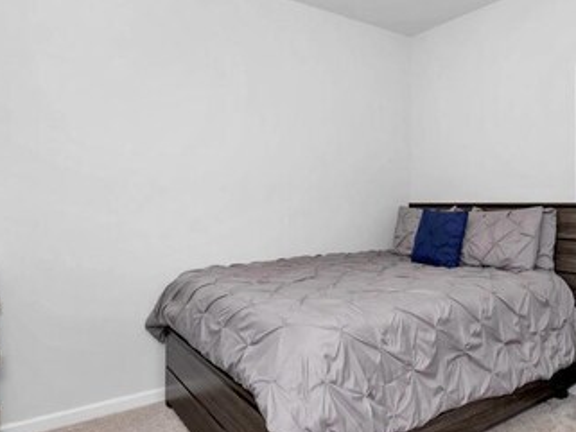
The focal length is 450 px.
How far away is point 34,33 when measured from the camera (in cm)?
255

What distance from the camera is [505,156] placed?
10.3 ft

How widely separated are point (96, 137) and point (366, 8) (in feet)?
7.11

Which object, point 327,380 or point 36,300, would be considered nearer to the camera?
point 327,380

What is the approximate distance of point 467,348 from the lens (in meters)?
2.01

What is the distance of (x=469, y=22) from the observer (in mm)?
3359

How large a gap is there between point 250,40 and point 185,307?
1867 millimetres

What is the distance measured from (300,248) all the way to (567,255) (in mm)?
1828

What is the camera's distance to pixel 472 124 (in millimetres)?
3366

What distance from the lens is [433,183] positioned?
3.76 m

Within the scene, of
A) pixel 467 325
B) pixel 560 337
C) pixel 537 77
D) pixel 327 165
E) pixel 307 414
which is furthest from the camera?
pixel 327 165

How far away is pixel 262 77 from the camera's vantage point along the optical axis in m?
3.24

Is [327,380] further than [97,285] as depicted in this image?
No

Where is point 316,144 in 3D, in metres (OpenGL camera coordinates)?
(0.25, 0.57, -3.51)

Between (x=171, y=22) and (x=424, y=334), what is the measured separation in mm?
2370

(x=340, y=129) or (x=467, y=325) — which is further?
(x=340, y=129)

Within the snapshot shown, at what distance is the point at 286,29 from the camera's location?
3.32 metres

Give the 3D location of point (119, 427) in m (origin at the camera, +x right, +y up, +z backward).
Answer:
(-0.87, -1.12, -2.63)

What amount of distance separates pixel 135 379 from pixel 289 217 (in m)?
1.41

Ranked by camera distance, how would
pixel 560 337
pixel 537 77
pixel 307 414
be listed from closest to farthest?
pixel 307 414 < pixel 560 337 < pixel 537 77

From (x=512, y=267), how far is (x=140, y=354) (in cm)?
230

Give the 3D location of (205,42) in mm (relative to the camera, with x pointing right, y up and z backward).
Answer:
(-512, 1145, -3010)

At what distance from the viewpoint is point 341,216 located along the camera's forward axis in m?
3.66
